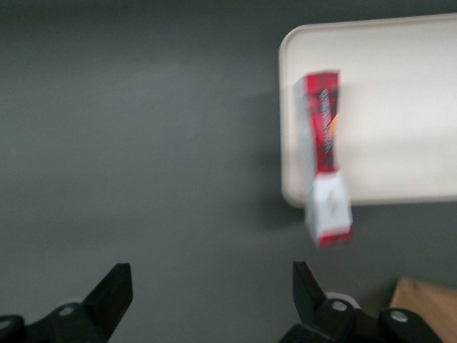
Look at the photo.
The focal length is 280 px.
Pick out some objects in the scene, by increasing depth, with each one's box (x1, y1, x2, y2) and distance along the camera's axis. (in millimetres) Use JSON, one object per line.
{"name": "white rectangular tray", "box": [279, 14, 457, 207], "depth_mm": 426}
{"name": "brown wooden block", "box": [390, 278, 457, 343], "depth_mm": 445}

